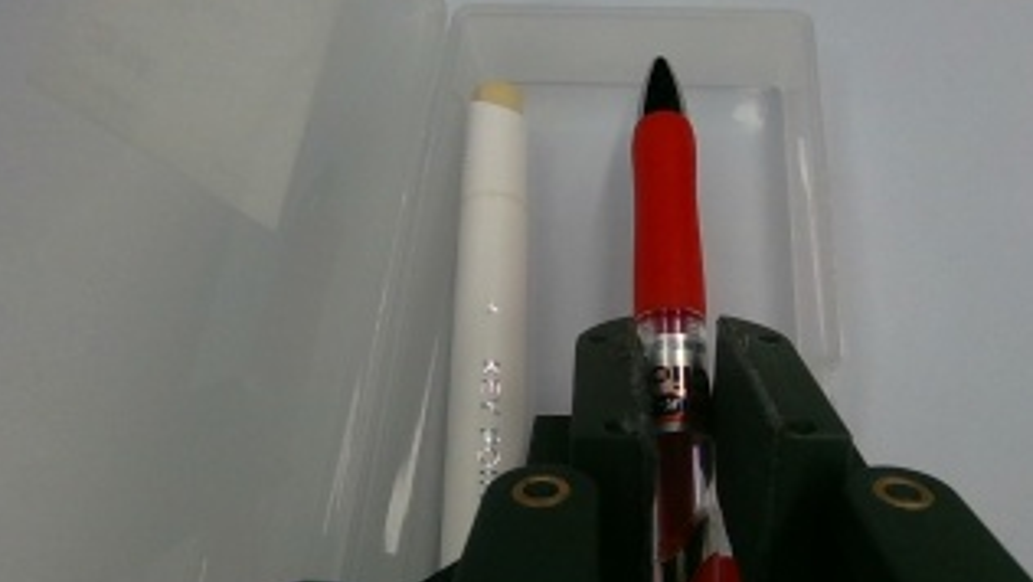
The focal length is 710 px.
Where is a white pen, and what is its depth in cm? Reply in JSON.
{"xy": [495, 282], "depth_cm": 12.6}
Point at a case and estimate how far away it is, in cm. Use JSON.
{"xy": [799, 184], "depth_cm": 14.7}
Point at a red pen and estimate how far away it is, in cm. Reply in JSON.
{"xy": [668, 217], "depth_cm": 9.8}
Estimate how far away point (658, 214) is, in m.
0.10
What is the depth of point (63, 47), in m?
0.08
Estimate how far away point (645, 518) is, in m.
0.08
